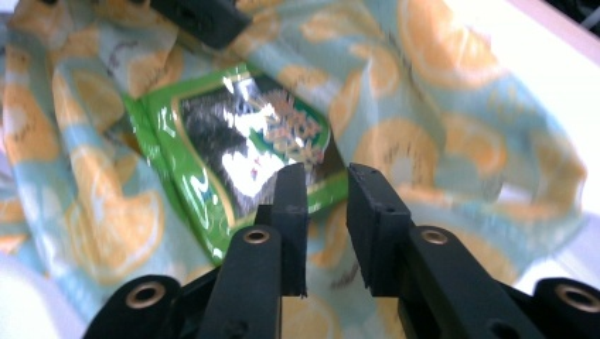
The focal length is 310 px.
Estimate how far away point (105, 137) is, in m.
0.161
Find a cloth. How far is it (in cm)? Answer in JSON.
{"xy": [437, 119], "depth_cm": 16.8}
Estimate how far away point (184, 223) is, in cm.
15.0
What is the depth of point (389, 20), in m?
0.177
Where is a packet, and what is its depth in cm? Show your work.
Location: (225, 127)
Edge pixels: (164, 184), (311, 108)
Apparent size = sqrt((311 - 164)**2 + (184 - 108)**2) = 165 px
True size ~ 9.5 cm
Depth = focal length * true size / apparent size = 310 * 9.5 / 165 = 17.8 cm
